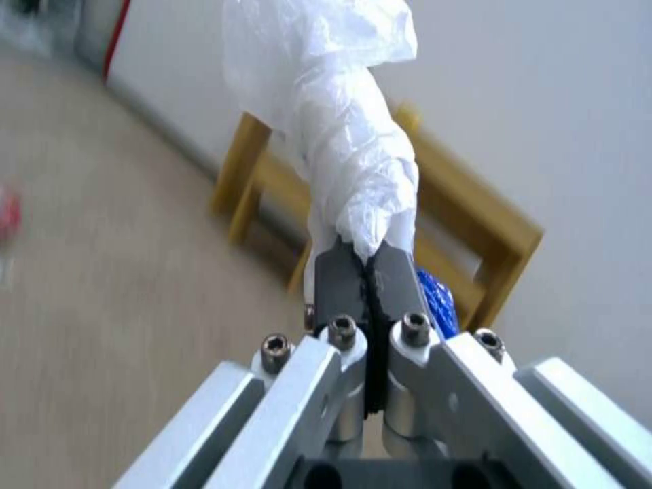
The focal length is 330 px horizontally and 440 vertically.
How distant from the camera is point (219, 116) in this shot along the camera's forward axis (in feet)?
6.75

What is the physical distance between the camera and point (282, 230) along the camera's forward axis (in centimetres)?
209.5

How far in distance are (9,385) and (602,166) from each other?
7.909 feet

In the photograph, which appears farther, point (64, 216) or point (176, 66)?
point (176, 66)

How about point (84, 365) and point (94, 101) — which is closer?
point (84, 365)

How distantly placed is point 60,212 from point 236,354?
58.9cm

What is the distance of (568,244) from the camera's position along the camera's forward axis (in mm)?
1849

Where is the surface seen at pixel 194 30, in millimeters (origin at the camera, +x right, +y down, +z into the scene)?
(-815, -986, 2013)

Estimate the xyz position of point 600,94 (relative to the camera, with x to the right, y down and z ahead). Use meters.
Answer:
(1.439, -0.595, 1.732)

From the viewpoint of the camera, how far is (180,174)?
1754mm

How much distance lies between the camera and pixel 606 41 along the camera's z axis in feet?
5.57

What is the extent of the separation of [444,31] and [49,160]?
186.4 cm

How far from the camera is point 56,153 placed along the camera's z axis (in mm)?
1146

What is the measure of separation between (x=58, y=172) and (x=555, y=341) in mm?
2460

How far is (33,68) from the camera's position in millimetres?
1529

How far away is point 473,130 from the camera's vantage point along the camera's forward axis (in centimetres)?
186.0

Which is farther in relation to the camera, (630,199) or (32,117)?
(630,199)
